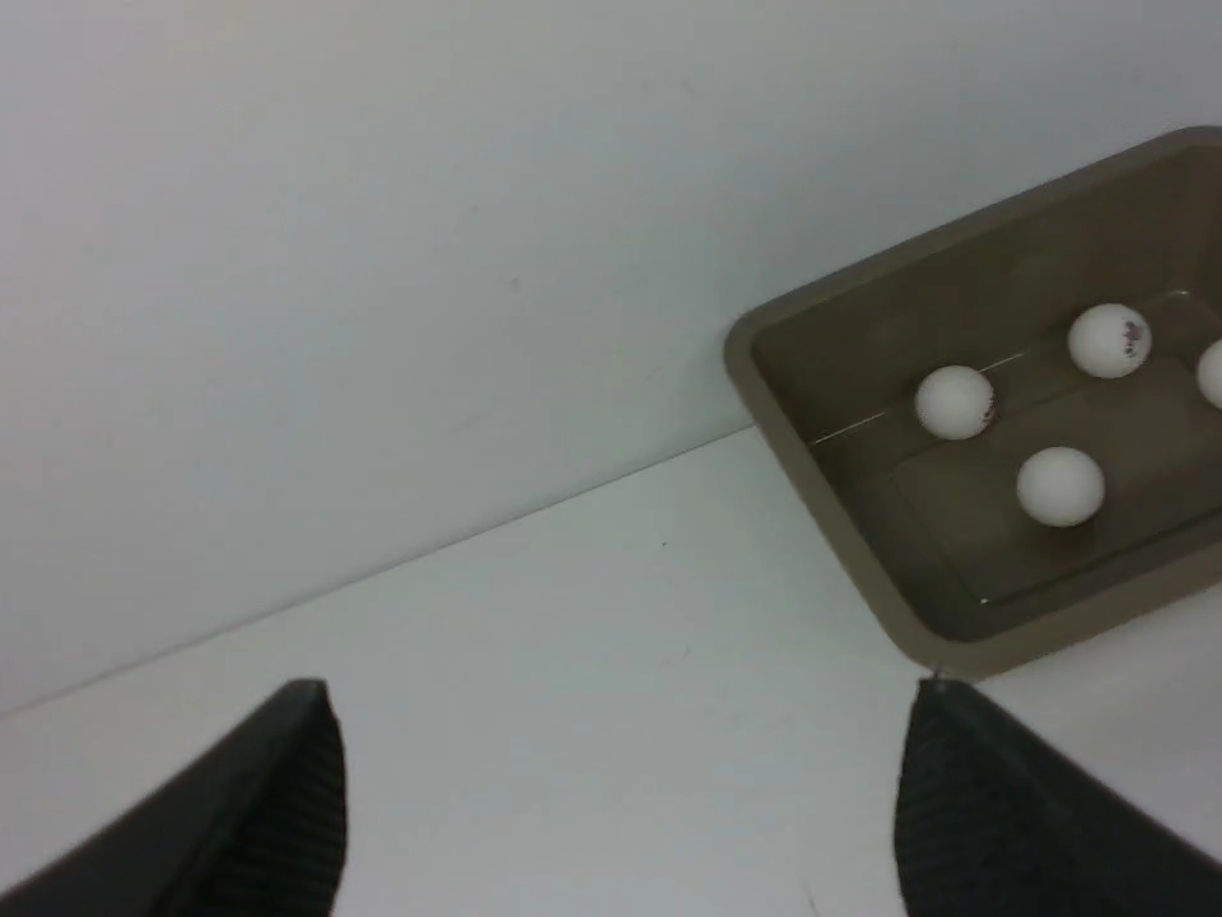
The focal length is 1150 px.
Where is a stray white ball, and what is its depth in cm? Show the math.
Location: (1058, 479)
Endpoints: (1060, 447), (1060, 526)
Size in pixels = 526 − 447 = 79 px
Actual size ≈ 3.9 cm
Distance = focal length × actual size / size in pixels = 1150 × 3.9 / 79 = 56.8 cm
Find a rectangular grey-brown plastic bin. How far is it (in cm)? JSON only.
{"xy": [1194, 231], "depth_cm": 60.8}
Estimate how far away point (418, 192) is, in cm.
46.7
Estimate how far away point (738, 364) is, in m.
0.562
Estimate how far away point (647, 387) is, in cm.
60.3
